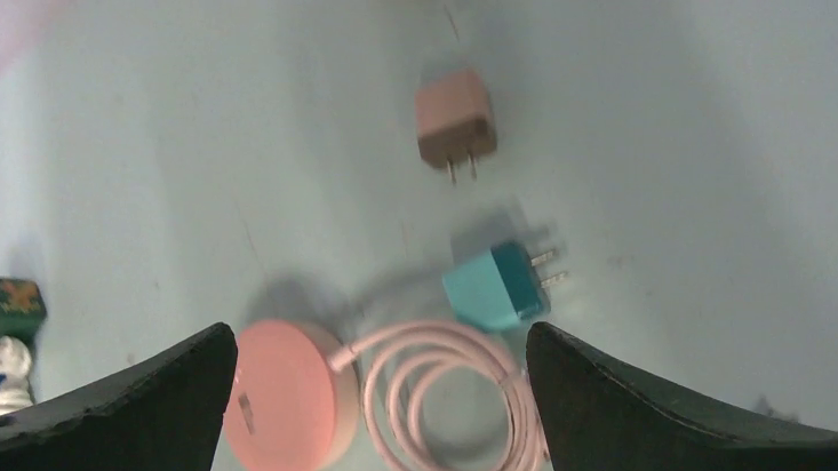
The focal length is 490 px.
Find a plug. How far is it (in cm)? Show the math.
Position in the image: (453, 111)
Edge pixels: (418, 135), (493, 118)
Size in the image = sqrt((493 - 418)^2 + (135 - 118)^2) = 77 px
Actual size ≈ 4.2 cm
Distance from the camera = focal length * actual size / size in the image = 490 * 4.2 / 77 = 26.7 cm
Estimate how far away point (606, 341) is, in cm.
24.8
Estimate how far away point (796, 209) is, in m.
0.22
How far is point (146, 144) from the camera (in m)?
0.46
